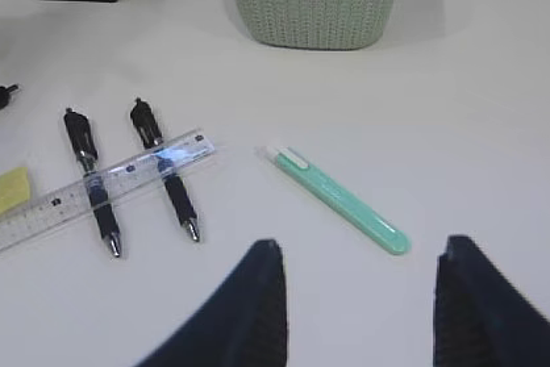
(1) am i left of the mint-green pen at (284, 158)
Yes or no?
Solution: no
(2) The mint-green pen at (284, 158): still ahead of the fingertips after they advance 20 centimeters in the direction they face? Yes or no?
Solution: yes
